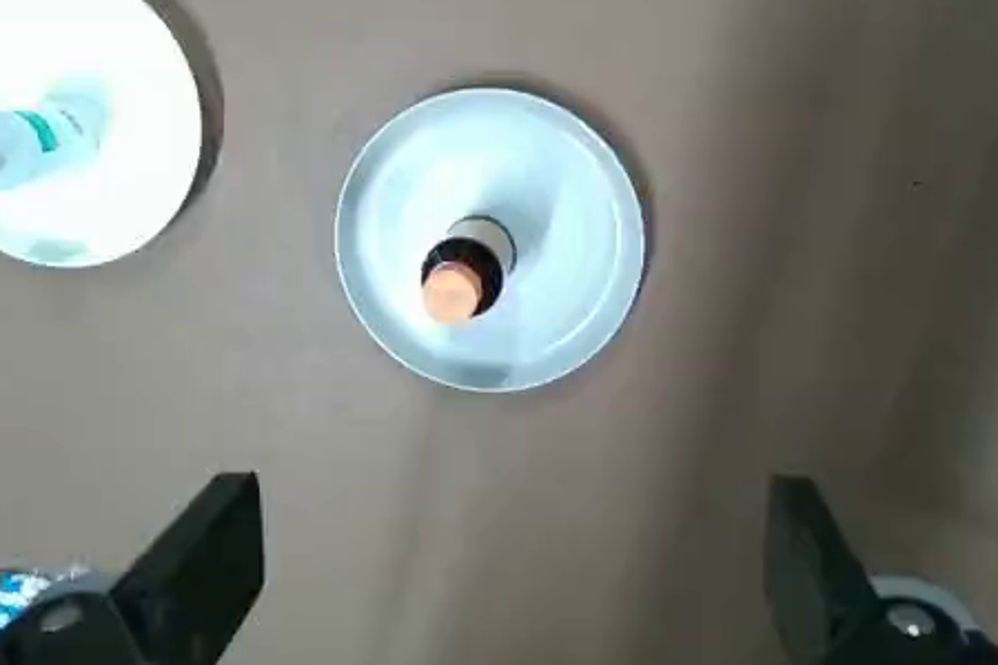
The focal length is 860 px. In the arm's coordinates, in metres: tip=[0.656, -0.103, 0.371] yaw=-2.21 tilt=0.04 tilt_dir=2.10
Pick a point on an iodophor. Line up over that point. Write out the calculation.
Iodophor: at (471, 269)
Going straight down, the gripper lands at: (571, 195)
Error right in the picture ≈ -0.049 m
Error up in the picture ≈ -0.024 m
Picture right, in the arm's axes = (cos(yaw), sin(yaw)) = (cos(-2.21), sin(-2.21)) = (-0.597, -0.803)
Picture up, in the arm's axes = (-sin(yaw), cos(yaw)) = (0.803, -0.597)
Move = error right × picture right + error up × picture up = -0.049 × (-0.597, -0.803) + (-0.024) × (0.803, -0.597) = (0.010, 0.054) m
Goal = tip + move = (0.656, -0.103) + (0.010, 0.054) = (0.666, -0.049) m
Length of the move = √(0.010² + 0.054²) = 0.055 m
Lined up before moving (within 0.02 m)? 0.055 ≥ 0.02, so no
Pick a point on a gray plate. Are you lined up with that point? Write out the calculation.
Gray plate: at (566, 158)
Going straight down, the gripper lands at: (571, 195)
Error right in the picture ≈ -0.003 m
Error up in the picture ≈ 0.023 m
Picture right, in the arm's axes = (cos(yaw), sin(yaw)) = (cos(-2.21), sin(-2.21)) = (-0.597, -0.803)
Picture up, in the arm's axes = (-sin(yaw), cos(yaw)) = (0.803, -0.597)
Move = error right × picture right + error up × picture up = -0.003 × (-0.597, -0.803) + 0.023 × (0.803, -0.597) = (0.020, -0.011) m
Goal = tip + move = (0.656, -0.103) + (0.020, -0.011) = (0.676, -0.114) m
Length of the move = √(0.020² + (-0.011)²) = 0.023 m
Lined up (within 0.02 m)? 0.023 ≥ 0.02, so no
